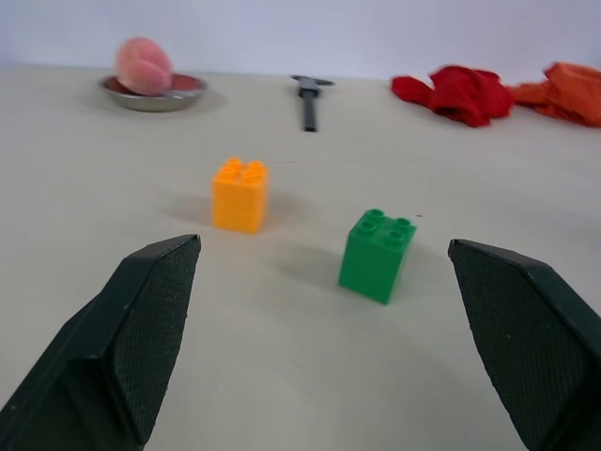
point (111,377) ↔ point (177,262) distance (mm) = 31
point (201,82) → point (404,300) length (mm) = 421
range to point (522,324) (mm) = 71
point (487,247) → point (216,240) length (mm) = 184
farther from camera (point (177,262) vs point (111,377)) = point (177,262)
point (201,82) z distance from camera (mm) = 500
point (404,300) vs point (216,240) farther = point (216,240)
